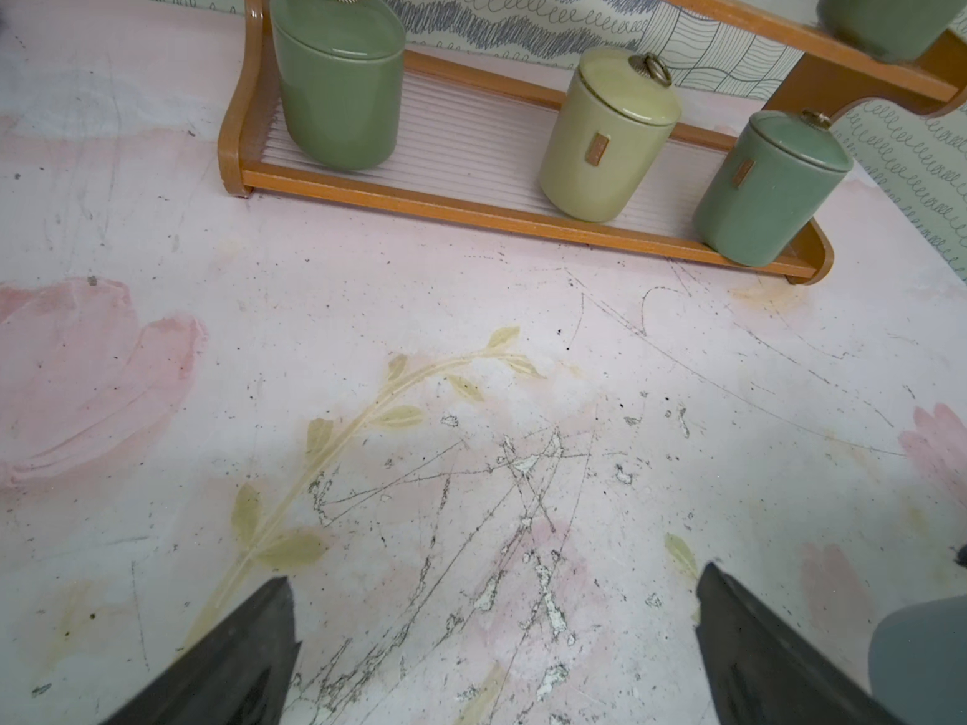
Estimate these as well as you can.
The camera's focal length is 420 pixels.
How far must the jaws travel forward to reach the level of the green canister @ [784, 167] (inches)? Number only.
10
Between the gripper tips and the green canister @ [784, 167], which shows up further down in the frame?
the gripper tips
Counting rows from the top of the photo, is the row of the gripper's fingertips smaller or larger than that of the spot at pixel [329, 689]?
smaller
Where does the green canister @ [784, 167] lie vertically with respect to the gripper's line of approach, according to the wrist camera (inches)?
up: 3
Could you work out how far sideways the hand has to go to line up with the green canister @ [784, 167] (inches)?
right: 8
